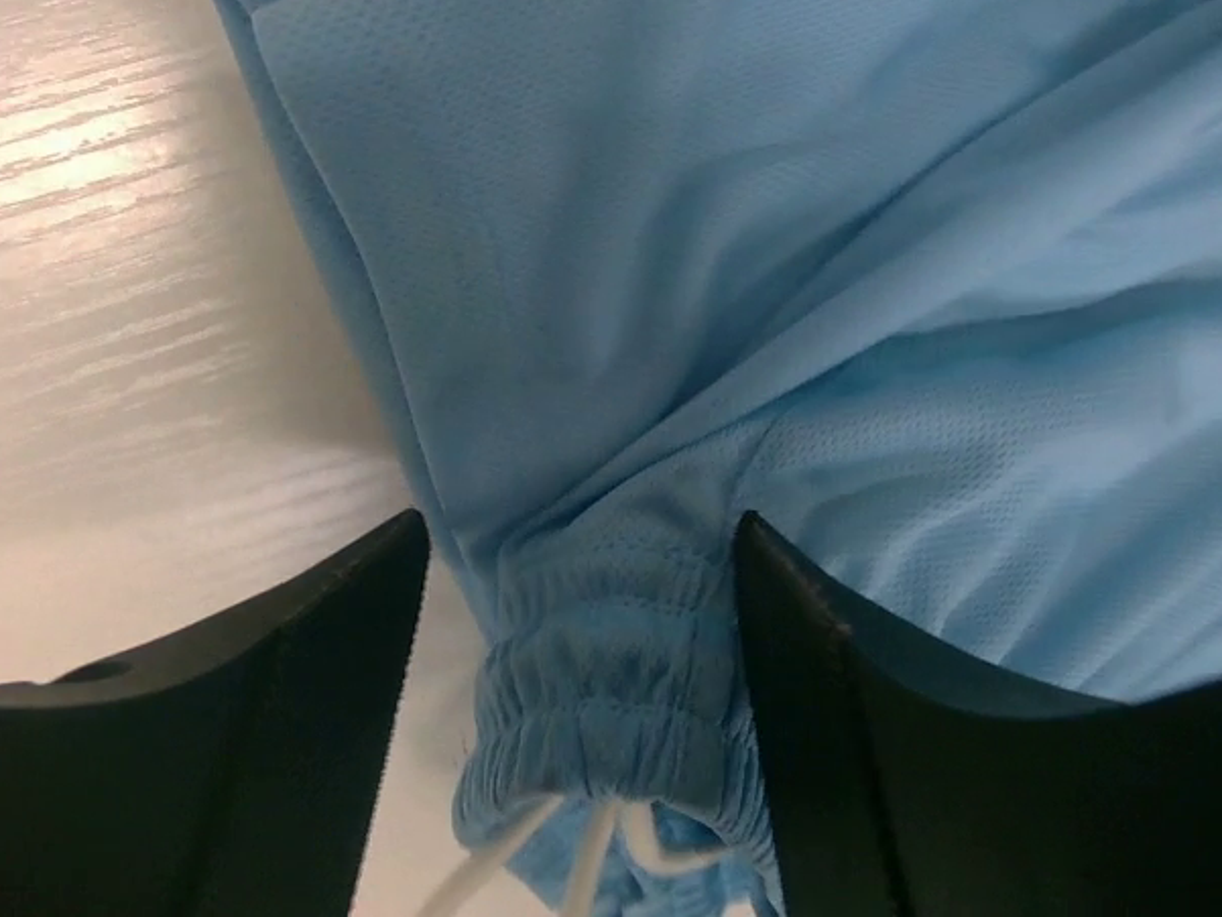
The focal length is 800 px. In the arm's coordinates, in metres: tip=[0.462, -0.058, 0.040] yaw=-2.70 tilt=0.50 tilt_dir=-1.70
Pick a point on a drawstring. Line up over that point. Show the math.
Drawstring: pixel (594, 852)
Spot straight below the gripper: (575, 525)
Offset right in the picture ≈ -0.004 m
Offset up in the picture ≈ -0.056 m
Picture right, in the arm's axes = (cos(yaw), sin(yaw)) = (cos(-2.70), sin(-2.70)) = (-0.904, -0.427)
Picture up, in the arm's axes = (-sin(yaw), cos(yaw)) = (0.427, -0.904)
Move = offset right * picture right + offset up * picture up = -0.004 * (-0.904, -0.427) + (-0.056) * (0.427, -0.904) = (-0.020, 0.052) m
New position = tip + move = (0.462, -0.058) + (-0.020, 0.052) = (0.442, -0.006) m
Length of the move = sqrt((-0.020)^2 + 0.052^2) = 0.056 m
Already lined up (within 0.02 m)? 0.056 >= 0.02, so no
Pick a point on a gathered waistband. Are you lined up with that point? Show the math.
Gathered waistband: pixel (608, 692)
Spot straight below the gripper: (575, 525)
Offset right in the picture ≈ -0.001 m
Offset up in the picture ≈ -0.017 m
Picture right, in the arm's axes = (cos(yaw), sin(yaw)) = (cos(-2.70), sin(-2.70)) = (-0.904, -0.427)
Picture up, in the arm's axes = (-sin(yaw), cos(yaw)) = (0.427, -0.904)
Move = offset right * picture right + offset up * picture up = -0.001 * (-0.904, -0.427) + (-0.017) * (0.427, -0.904) = (-0.006, 0.016) m
New position = tip + move = (0.462, -0.058) + (-0.006, 0.016) = (0.456, -0.042) m
Length of the move = sqrt((-0.006)^2 + 0.016^2) = 0.017 m
Lined up (within 0.02 m)? 0.017 < 0.02, so yes
